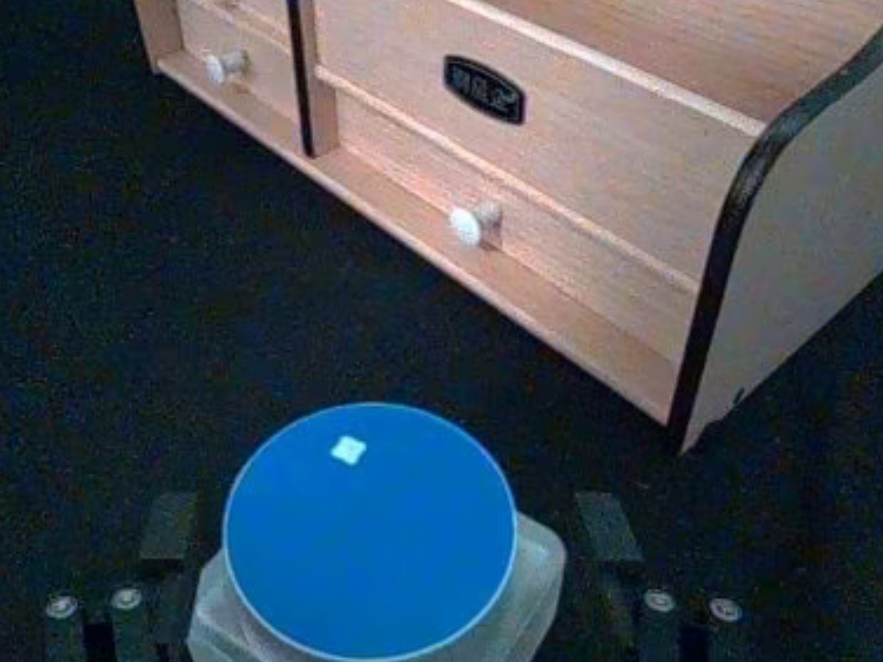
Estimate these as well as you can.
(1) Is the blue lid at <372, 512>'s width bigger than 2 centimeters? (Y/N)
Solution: Y
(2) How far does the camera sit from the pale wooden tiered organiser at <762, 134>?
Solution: about 0.186 meters
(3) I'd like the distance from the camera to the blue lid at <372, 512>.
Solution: about 0.168 meters
